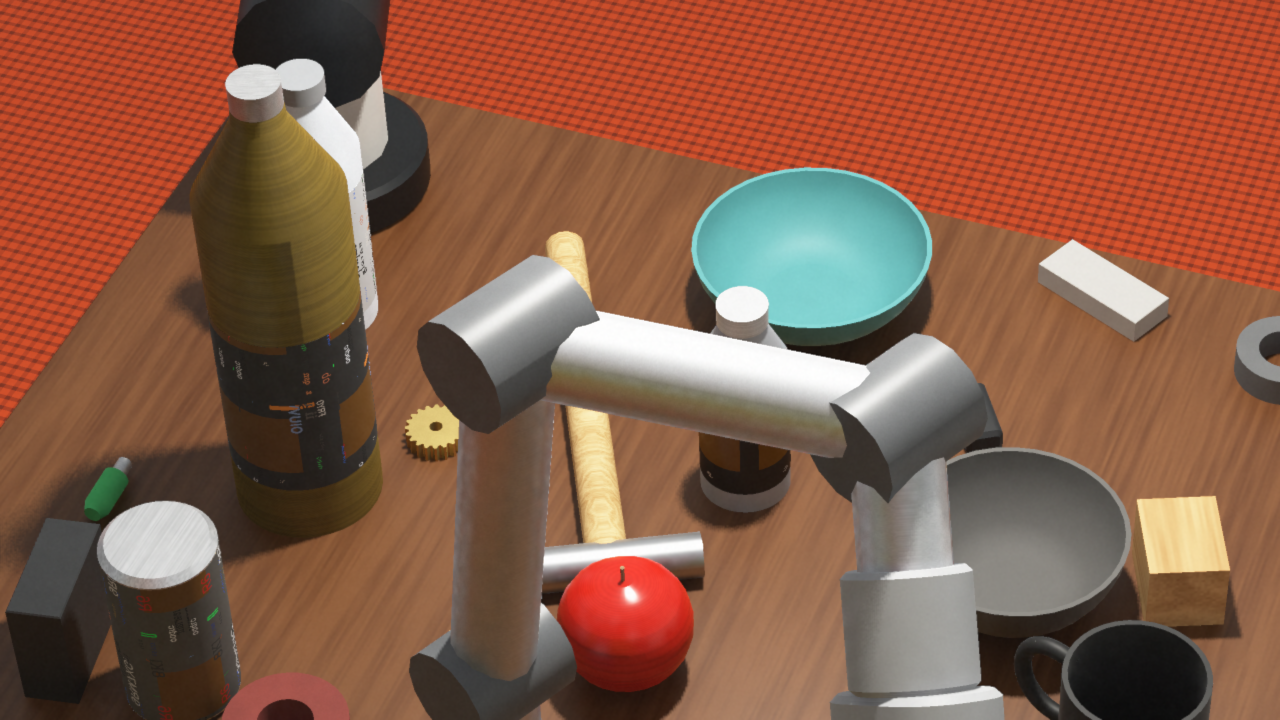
Checking: how far is the can at (169, 611) from my camera right now in meters? Number only. 1.92
What distance separates the can at (169, 611) from the mug at (1121, 674) in meters? Number only. 0.52
What's the depth of the gear at (433, 433) in this frame in meters? Number only. 2.14
Please compute the straight-line distance between the gear at (433, 433) and the bottle at (286, 317). Give it in meters. Number only. 0.19
What's the depth to the bottle at (286, 317) in meters? Number only. 1.97
Hey, which is nearer the camera, the point at (880, 674) or the point at (420, 392)? point at (880, 674)
is the point at (566, 265) closer than 1 m to the camera no
